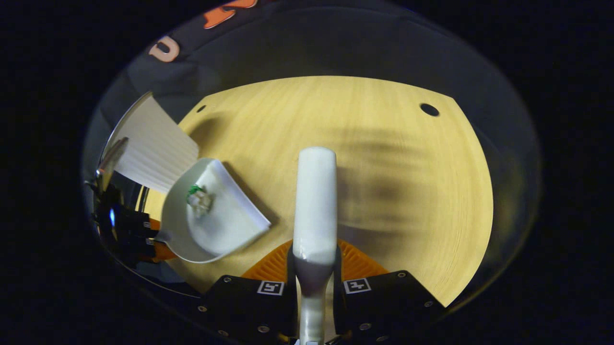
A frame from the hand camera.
Depth estimate for the point at (x=310, y=244), please. Give it in centimeters.
about 10.9 centimetres

At what distance from the camera does the point at (x=286, y=140) appear, in centimeters?
about 26.5 centimetres

At what distance from the camera does the point at (x=328, y=179) appear, in centimeters?
about 13.3 centimetres

the point at (x=360, y=186) further than 10 centimetres from cam
yes

